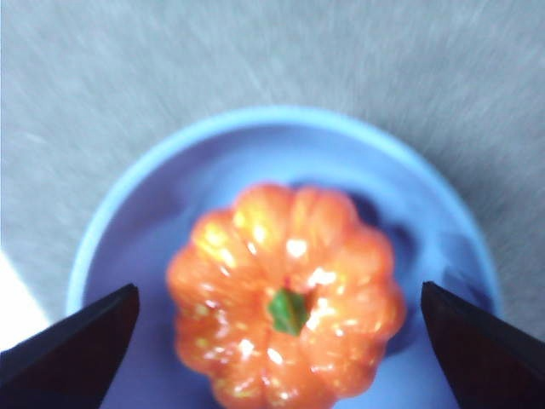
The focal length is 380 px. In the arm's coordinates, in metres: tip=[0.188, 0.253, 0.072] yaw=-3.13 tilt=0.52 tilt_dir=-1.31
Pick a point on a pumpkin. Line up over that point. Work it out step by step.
Pumpkin: at (289, 294)
Going straight down, the gripper lands at: (282, 295)
Offset right in the image ≈ 0.003 m
Offset up in the image ≈ 0.001 m
Image right, in the arm's axes = (cos(yaw), sin(yaw)) = (cos(-3.13), sin(-3.13)) = (-1.000, -0.012)
Image up, in the arm's axes = (-sin(yaw), cos(yaw)) = (0.012, -1.000)
Move = offset right × image right + offset up × image up = 0.003 × (-1.000, -0.012) + 0.001 × (0.012, -1.000) = (-0.003, -0.001) m
Target = tip + move = (0.188, 0.253) + (-0.003, -0.001) = (0.185, 0.252) m
Length of the move = √((-0.003)² + (-0.001)²) = 0.003 m
Lined up to begin with (within 0.02 m)? 0.003 < 0.02, so yes
